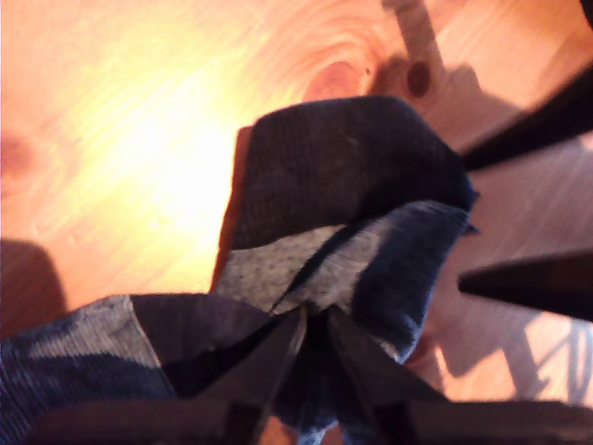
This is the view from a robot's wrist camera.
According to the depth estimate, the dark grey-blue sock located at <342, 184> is 12.6 centimetres from the camera.
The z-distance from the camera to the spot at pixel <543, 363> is 19.2 centimetres.
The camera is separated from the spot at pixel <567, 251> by 19.9 centimetres.
